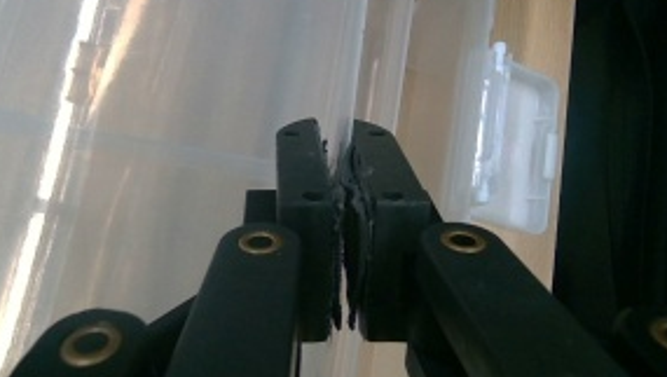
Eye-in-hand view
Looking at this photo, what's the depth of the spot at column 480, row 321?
around 63 millimetres
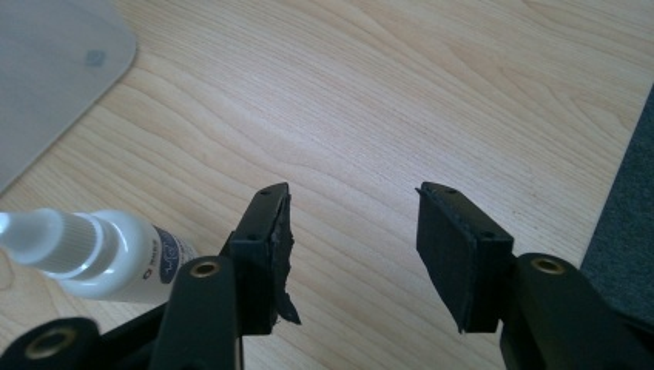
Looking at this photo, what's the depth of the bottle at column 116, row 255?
around 106 millimetres
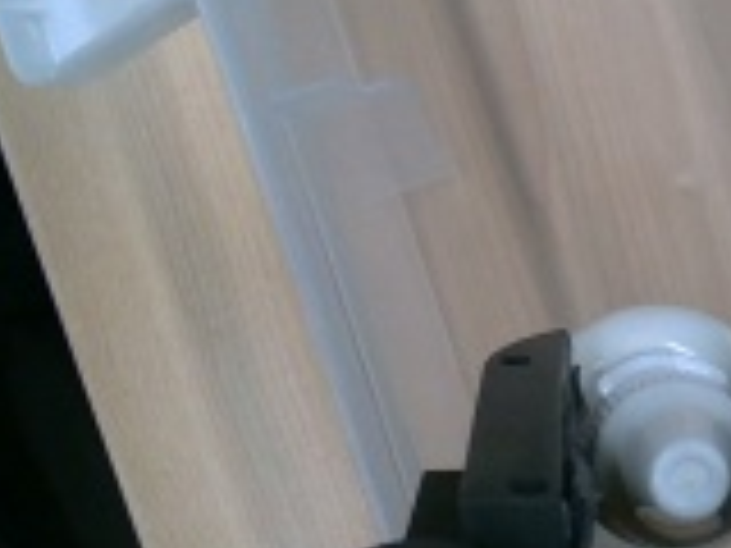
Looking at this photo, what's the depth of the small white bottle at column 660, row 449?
around 87 millimetres
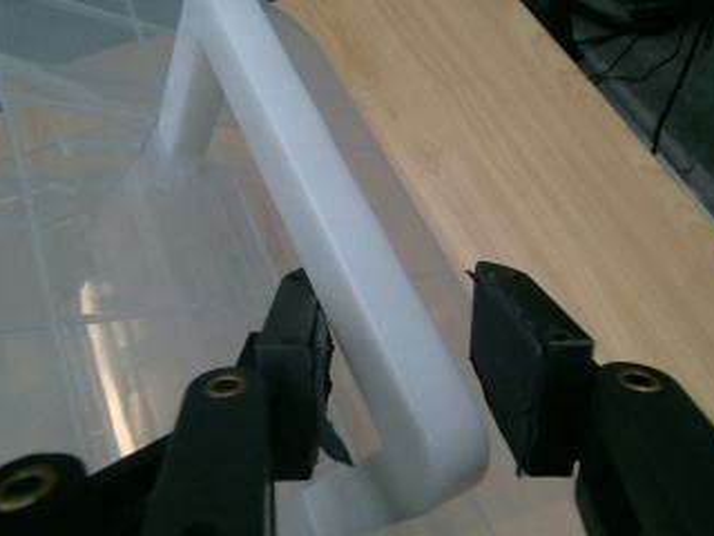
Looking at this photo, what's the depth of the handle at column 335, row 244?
around 90 millimetres
